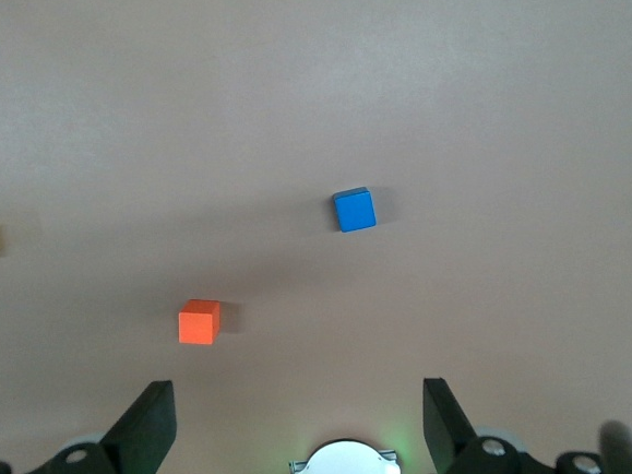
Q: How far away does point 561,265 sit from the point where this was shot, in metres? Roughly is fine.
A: 0.64 metres.
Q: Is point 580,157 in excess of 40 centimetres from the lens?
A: Yep.
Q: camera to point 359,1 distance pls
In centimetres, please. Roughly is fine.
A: 56 centimetres.
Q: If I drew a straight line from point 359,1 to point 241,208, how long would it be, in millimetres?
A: 328 millimetres.
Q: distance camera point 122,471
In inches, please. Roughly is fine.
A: 5 inches.
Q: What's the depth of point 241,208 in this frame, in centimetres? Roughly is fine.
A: 63 centimetres.
